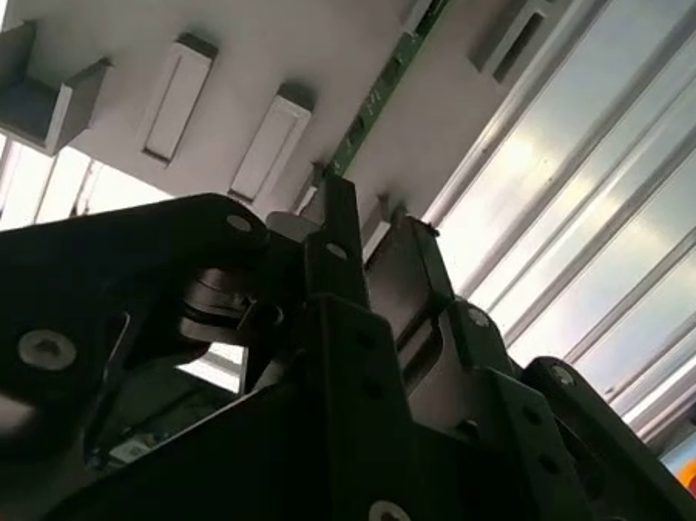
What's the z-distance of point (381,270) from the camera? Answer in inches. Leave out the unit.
6.2

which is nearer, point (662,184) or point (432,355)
point (432,355)

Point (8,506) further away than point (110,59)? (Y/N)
N

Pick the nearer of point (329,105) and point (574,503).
point (574,503)

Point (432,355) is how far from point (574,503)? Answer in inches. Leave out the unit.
1.8

